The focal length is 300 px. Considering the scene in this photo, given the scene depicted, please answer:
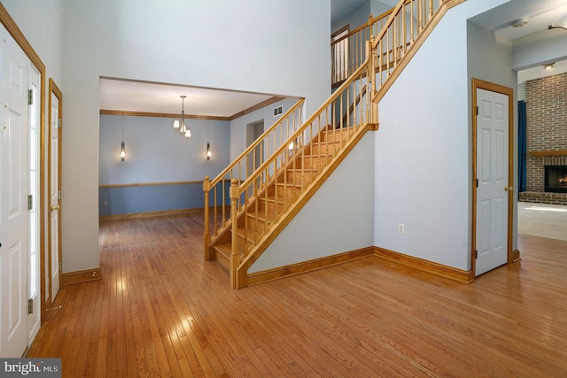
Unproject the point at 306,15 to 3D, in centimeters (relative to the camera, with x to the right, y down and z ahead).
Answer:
(38, -289, 493)

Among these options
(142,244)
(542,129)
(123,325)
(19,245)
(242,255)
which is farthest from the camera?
(542,129)

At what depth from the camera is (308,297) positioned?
2926mm

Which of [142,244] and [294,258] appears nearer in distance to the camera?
[294,258]

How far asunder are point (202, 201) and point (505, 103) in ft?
23.9

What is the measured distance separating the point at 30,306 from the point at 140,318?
770 millimetres

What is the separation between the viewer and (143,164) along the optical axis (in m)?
7.86

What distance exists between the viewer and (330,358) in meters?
1.98

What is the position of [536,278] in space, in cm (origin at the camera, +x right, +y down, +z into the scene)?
(285, 101, 333)

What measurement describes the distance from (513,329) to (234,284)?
2.47 meters

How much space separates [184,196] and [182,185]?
33cm

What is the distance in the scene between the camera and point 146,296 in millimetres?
3020

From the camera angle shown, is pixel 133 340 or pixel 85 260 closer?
pixel 133 340

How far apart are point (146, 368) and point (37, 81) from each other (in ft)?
7.56

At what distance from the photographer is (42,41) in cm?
244

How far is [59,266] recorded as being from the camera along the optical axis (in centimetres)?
321

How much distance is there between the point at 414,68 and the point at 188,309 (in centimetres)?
375

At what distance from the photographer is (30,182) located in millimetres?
2199

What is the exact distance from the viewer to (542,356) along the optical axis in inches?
77.9

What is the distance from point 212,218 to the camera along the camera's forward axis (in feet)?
25.0

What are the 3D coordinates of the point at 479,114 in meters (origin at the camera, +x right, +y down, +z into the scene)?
(2.23, -0.85, 3.37)

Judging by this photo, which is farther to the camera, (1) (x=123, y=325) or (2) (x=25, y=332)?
(1) (x=123, y=325)

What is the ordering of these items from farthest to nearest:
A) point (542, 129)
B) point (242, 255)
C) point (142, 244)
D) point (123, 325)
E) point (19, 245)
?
point (542, 129) → point (142, 244) → point (242, 255) → point (123, 325) → point (19, 245)
